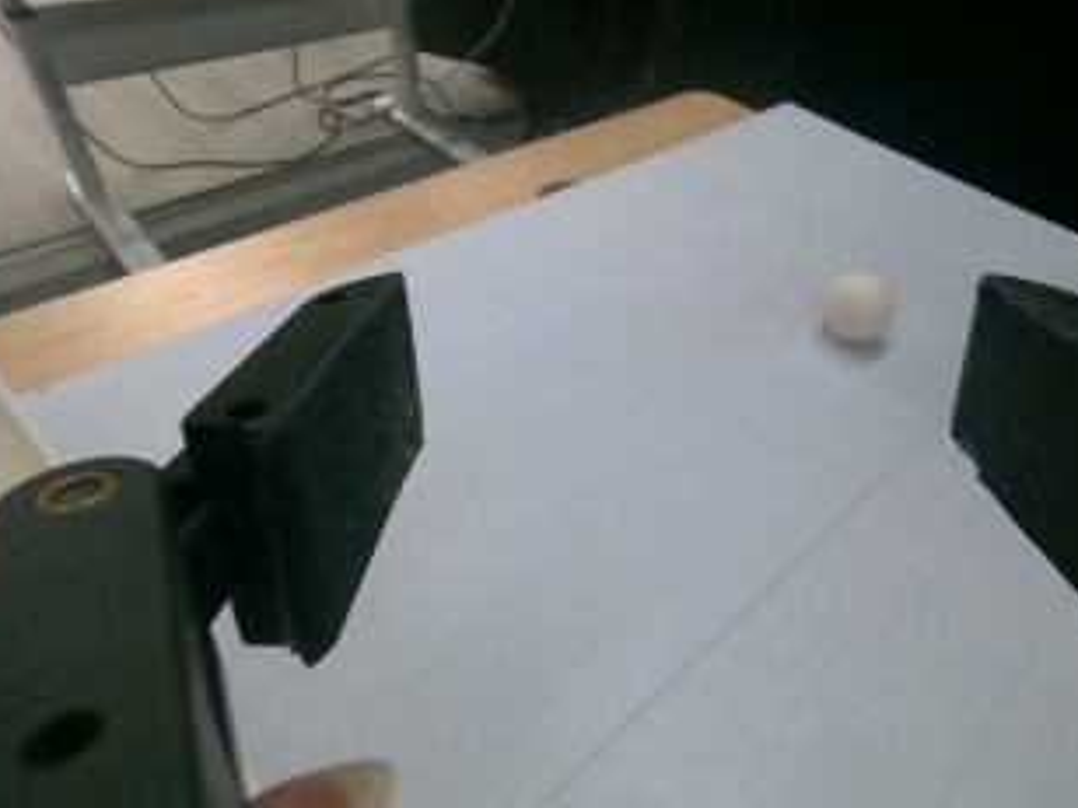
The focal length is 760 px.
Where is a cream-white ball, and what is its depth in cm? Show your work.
Pixel: (859, 299)
Edges: (850, 342), (867, 274)
Span in pixels = sqrt((867 - 850)^2 + (342 - 274)^2) = 70 px
Actual span ≈ 3.9 cm
Distance = focal length * actual span / span in pixels = 760 * 3.9 / 70 = 42.3 cm
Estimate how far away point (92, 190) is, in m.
1.531
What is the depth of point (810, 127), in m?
0.663
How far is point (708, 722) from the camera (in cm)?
26.8
